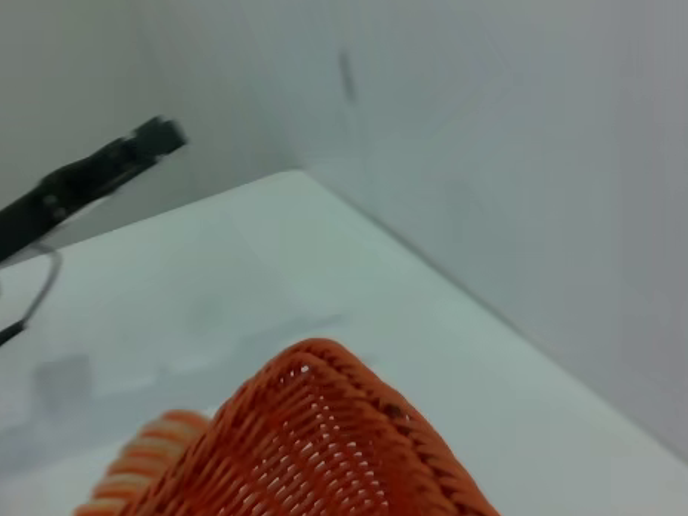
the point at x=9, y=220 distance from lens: 61.5 centimeters.
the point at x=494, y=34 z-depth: 54.4 centimeters.
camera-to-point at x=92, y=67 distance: 133.0 centimeters.
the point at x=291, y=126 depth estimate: 99.7 centimeters.
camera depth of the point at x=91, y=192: 62.8 centimeters.
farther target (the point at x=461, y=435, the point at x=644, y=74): The point at x=461, y=435.
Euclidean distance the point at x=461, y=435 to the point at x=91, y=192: 30.4 centimeters.
